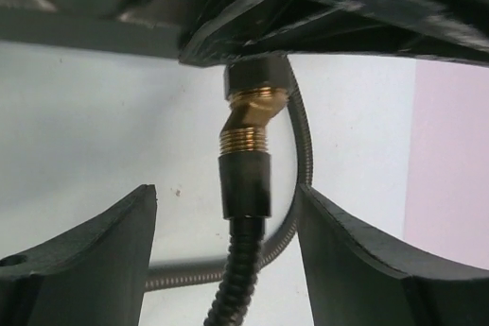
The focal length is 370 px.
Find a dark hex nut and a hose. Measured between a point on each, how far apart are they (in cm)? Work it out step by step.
Dark hex nut: at (264, 72), depth ~ 15.4 cm
Hose: at (163, 277), depth ~ 24.6 cm
Offset in the image plane ~ 13.1 cm
Depth offset = 24.6 - 15.4 = 9.2 cm
Distance = sqrt(offset in the image plane**2 + depth offset**2) = sqrt(13.1**2 + 9.2**2) = 16.0 cm
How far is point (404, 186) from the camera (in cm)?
56.5
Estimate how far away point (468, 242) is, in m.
0.553
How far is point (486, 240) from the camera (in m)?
0.536
